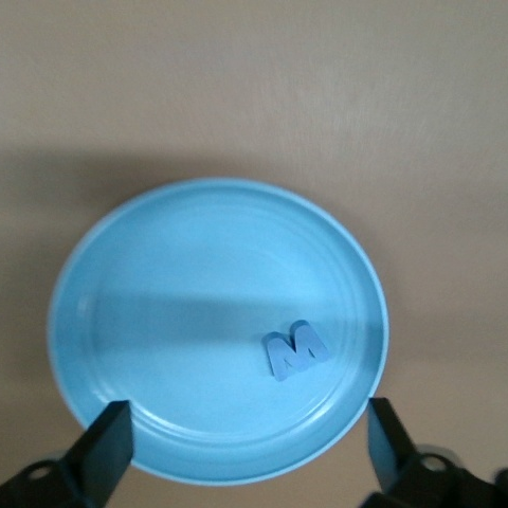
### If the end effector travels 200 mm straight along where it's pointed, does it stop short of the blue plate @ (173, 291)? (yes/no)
no

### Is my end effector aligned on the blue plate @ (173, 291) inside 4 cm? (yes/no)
no

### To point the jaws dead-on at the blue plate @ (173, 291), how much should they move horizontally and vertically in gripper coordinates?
51 mm left and 28 mm up

